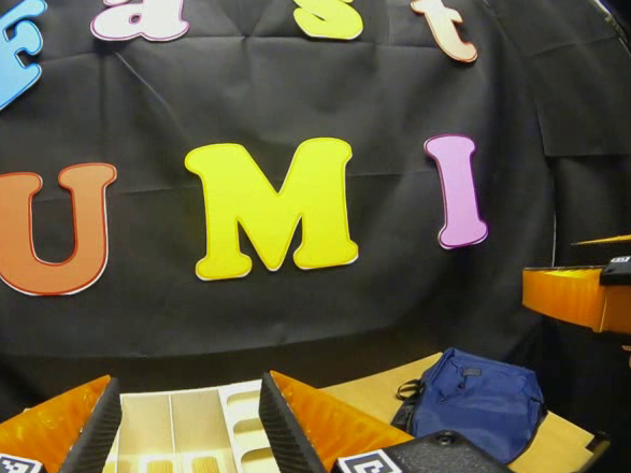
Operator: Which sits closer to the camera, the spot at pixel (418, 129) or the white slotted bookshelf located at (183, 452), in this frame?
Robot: The white slotted bookshelf located at (183, 452).
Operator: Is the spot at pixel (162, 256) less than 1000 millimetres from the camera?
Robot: Yes.
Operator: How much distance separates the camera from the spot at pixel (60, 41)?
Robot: 452 millimetres.
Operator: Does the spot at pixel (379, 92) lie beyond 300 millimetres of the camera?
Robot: Yes.
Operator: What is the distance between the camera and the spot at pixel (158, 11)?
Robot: 530 millimetres.
